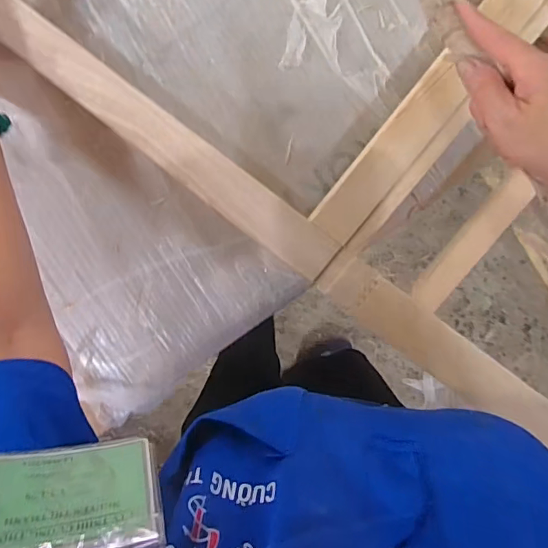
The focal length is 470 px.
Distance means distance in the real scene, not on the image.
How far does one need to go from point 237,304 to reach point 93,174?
205 millimetres

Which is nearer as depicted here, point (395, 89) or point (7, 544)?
point (7, 544)

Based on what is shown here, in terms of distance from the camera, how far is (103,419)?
1.698ft

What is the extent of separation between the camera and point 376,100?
486 millimetres

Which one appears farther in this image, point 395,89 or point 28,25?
point 395,89

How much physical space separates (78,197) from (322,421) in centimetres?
33.4

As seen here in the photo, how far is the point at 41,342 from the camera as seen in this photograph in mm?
340

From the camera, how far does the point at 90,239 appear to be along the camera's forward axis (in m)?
0.48

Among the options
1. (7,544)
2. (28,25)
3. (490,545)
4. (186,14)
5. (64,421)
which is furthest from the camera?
(186,14)

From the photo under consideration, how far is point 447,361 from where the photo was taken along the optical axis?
0.48 metres

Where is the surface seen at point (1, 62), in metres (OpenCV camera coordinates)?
(-0.269, -0.209, 0.429)

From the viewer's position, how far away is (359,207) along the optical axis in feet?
1.53

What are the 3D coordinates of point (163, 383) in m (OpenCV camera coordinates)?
(-0.125, 0.122, 0.522)

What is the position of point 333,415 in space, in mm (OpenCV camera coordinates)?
(37, 90, 312)

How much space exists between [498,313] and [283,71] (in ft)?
3.63

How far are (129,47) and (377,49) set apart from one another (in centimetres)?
24.8

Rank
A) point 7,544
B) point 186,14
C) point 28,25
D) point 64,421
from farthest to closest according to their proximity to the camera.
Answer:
1. point 186,14
2. point 28,25
3. point 64,421
4. point 7,544

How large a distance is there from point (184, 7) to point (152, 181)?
0.577ft

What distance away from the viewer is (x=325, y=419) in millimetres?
306

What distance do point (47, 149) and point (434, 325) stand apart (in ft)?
1.40

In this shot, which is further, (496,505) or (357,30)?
(357,30)

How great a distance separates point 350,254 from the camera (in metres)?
0.48

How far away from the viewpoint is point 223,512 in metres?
0.26
